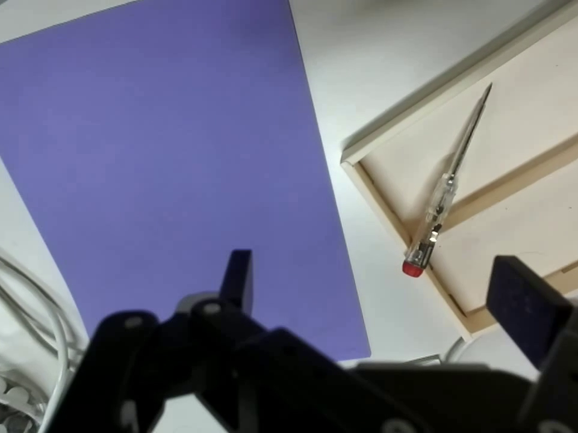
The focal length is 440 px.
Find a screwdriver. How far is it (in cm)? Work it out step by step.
Pixel: (425, 236)
Edge pixels: (410, 275), (479, 99)
Apparent size = √((479 − 410)² + (275 − 99)²) = 189 px
Physical size ≈ 13.0 cm
Depth = focal length × physical size ÷ apparent size = 440 × 13.0 ÷ 189 = 30.3 cm
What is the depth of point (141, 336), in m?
0.10
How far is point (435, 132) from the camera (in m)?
0.31
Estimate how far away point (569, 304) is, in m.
0.12
